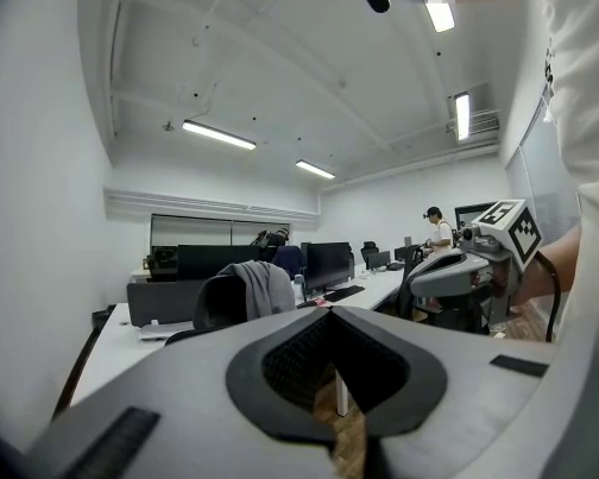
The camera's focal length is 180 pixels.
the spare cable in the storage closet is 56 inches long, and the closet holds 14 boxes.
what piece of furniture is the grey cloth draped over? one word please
chair
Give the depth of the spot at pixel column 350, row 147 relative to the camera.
Roughly 13.9 feet
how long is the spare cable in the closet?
the spare cable is 56 inches long.
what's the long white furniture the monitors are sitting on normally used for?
working at
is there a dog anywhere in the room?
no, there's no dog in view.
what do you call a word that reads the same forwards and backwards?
a palindrome
